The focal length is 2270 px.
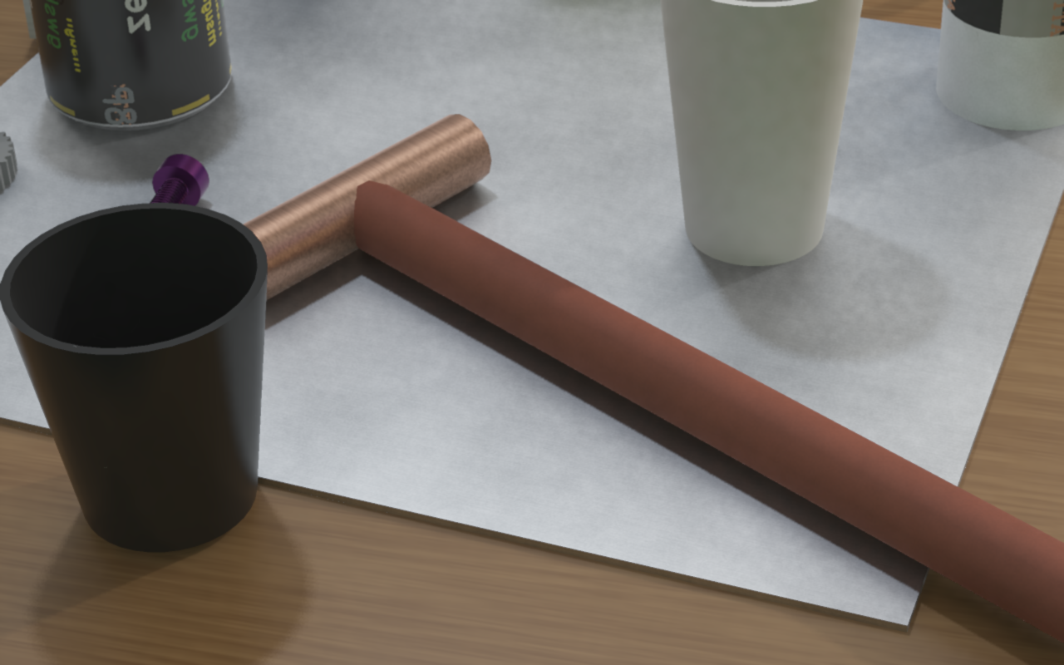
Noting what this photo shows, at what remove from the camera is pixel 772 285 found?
78.8 cm

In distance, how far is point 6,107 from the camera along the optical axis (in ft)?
2.968

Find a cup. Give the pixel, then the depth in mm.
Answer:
(156,404), 642 mm

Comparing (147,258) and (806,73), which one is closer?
(147,258)

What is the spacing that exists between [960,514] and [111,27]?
387 mm

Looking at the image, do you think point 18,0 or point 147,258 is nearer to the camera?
point 147,258

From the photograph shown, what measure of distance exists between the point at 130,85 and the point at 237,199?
6.9 centimetres

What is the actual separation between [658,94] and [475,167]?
10.2 cm

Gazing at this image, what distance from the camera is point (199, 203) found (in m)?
0.843

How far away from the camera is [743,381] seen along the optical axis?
0.703m

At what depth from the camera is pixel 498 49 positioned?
930mm

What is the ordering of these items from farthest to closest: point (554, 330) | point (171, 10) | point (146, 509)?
point (171, 10)
point (554, 330)
point (146, 509)

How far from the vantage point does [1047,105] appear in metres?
0.860

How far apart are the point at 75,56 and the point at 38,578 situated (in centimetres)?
25.9

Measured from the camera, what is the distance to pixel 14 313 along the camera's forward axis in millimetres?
644

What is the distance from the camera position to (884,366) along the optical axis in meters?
0.748

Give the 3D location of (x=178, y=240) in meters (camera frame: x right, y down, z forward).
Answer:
(-0.108, -0.028, 0.691)

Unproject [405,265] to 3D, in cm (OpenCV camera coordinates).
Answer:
(-4.4, -2.3, 78.4)
